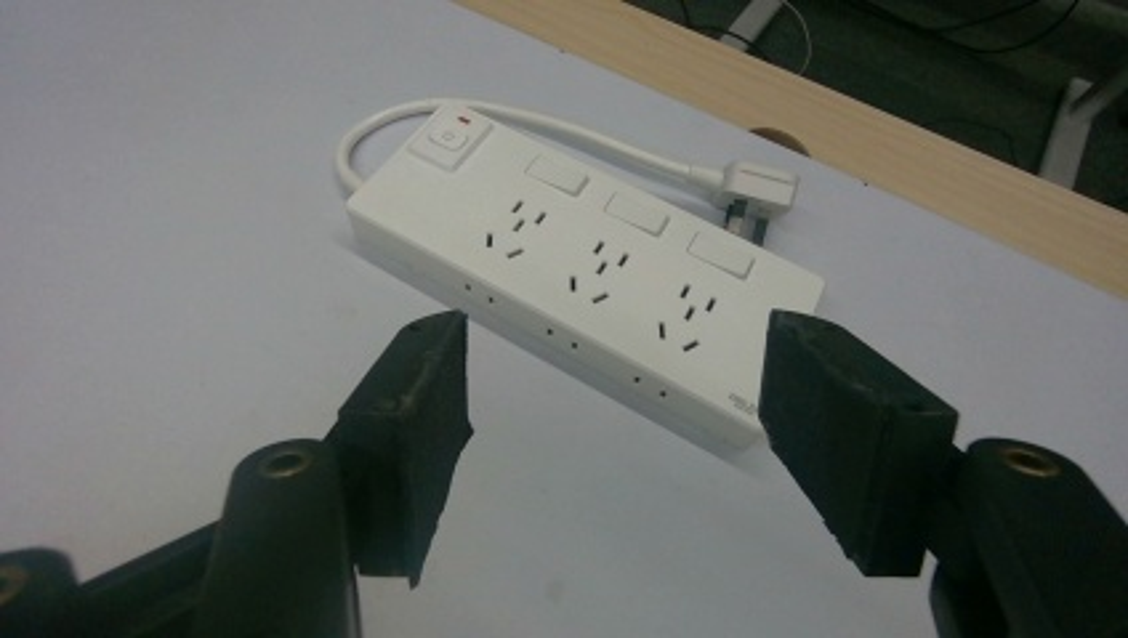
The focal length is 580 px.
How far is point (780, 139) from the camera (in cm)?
37.2
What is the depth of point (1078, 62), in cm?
134.2
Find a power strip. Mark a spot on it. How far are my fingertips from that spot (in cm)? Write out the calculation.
Where the fingertips would meet: at (608, 351), depth ≈ 11.2 cm
Power strip: at (597, 275), depth ≈ 26.0 cm
Forward = object depth − fingertip depth = 26.0 − 11.2 = 14.8 cm
Right of the fingertips ≈ 0.6 cm
Down from the fingertips ≈ -2.6 cm
Total distance = √(forward² + right² + down²) = √(14.8² + 0.6² + (-2.6)²) = 15.0 cm
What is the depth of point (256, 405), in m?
0.248
